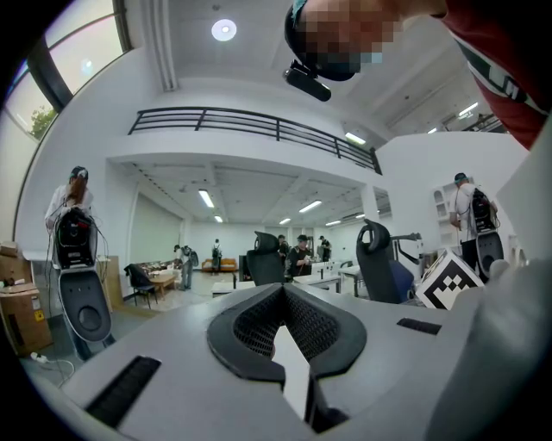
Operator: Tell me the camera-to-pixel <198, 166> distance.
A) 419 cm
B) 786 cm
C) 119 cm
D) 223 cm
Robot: D
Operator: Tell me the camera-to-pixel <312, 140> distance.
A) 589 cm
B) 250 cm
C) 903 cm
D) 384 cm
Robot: B
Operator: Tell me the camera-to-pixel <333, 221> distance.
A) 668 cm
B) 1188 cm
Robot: A
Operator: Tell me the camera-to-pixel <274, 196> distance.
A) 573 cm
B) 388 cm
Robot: B
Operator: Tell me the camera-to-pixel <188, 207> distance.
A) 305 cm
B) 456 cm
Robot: B
